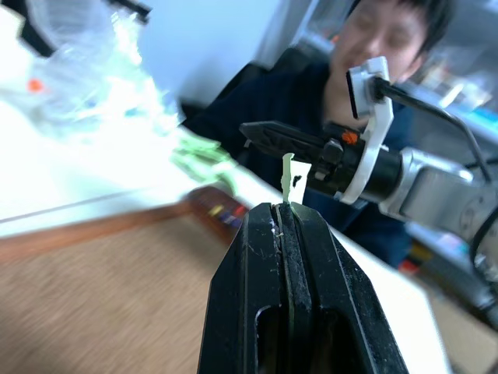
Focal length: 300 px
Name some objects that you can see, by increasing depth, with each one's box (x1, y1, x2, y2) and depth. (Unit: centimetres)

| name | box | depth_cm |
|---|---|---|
| brown cork board | [0, 217, 226, 374] | 20.1 |
| clear plastic bag | [26, 0, 183, 143] | 36.2 |
| green cloth | [171, 132, 237, 195] | 55.0 |

